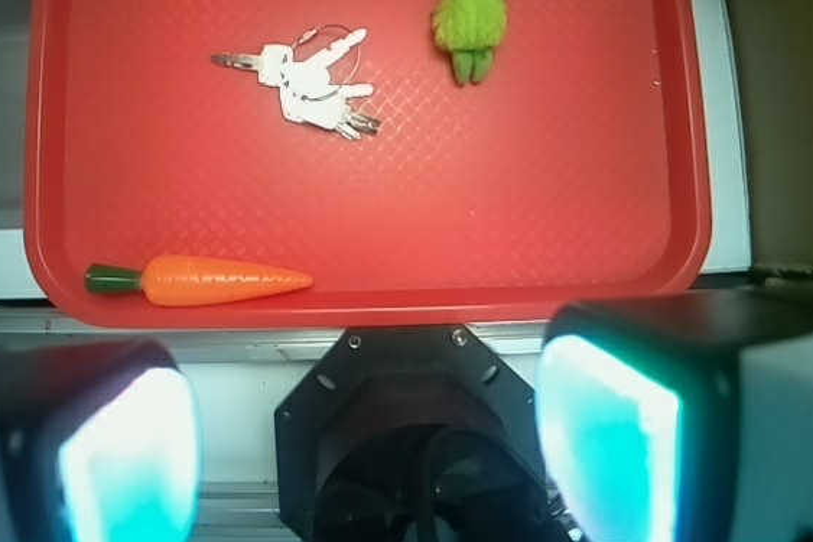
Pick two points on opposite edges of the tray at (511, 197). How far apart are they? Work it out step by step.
Real size ≈ 41.5 cm
Edges: (29, 89), (699, 89)
Size in pixels = 699 − 29 = 670 px
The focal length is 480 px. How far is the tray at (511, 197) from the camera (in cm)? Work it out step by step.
Depth = focal length × real size / size in pixels = 480 × 41.5 / 670 = 29.7 cm
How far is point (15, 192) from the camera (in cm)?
29.6
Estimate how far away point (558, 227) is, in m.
0.291
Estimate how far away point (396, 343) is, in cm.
27.1
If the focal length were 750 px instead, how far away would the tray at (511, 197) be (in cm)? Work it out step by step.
Depth = focal length × real size / size in pixels = 750 × 41.5 / 670 = 46.5 cm
